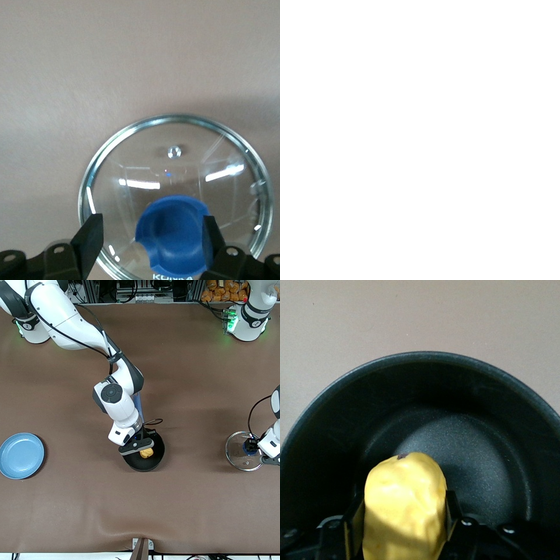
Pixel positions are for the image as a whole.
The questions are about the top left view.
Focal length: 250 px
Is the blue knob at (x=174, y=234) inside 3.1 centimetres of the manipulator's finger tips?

Yes.

